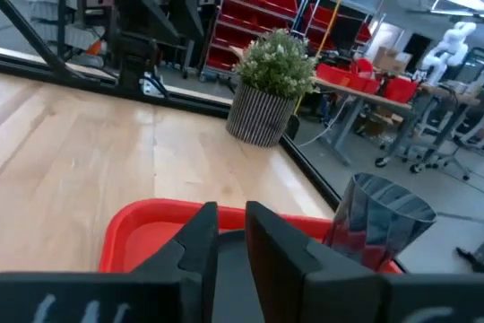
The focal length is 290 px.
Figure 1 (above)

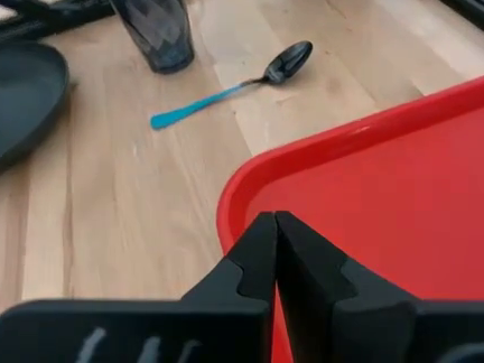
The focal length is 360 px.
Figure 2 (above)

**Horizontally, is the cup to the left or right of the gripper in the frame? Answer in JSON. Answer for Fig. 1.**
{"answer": "right"}

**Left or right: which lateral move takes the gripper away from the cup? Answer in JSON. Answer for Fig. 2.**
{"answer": "right"}

